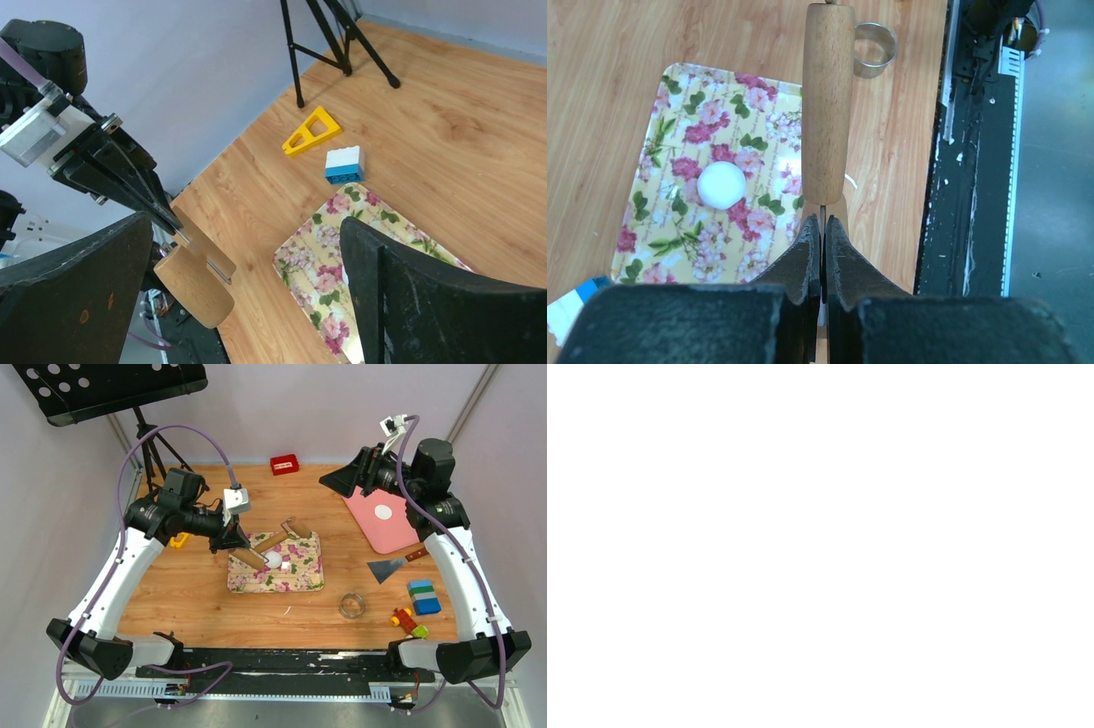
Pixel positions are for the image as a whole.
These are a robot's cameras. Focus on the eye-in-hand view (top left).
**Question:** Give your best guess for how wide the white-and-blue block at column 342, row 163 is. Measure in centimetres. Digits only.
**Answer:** 7.2

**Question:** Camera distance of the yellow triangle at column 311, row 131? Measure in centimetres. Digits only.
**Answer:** 72.8

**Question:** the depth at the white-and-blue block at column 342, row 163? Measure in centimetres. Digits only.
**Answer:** 59.7

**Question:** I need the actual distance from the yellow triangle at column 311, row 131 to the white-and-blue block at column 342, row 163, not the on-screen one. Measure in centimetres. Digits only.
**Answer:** 15.9

